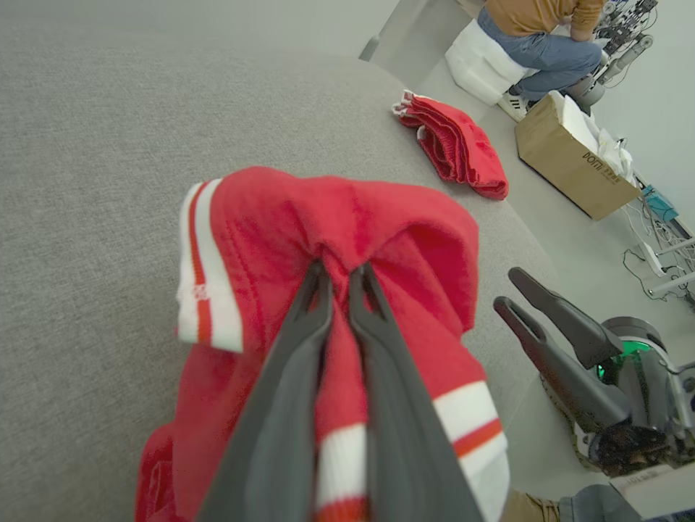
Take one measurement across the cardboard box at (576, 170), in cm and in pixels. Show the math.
Actual size: about 67.5 cm
Edge pixels: (525, 117), (614, 210)
Apparent size = sqrt((614 - 525)^2 + (210 - 117)^2) = 129 px
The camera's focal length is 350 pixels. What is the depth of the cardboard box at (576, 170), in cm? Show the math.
Depth = focal length * actual size / apparent size = 350 * 67.5 / 129 = 183.1 cm
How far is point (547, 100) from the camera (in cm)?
186.1
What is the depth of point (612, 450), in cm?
17.6
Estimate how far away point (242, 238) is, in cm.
10.2
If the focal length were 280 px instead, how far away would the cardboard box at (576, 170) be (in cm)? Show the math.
Depth = focal length * actual size / apparent size = 280 * 67.5 / 129 = 146.5 cm
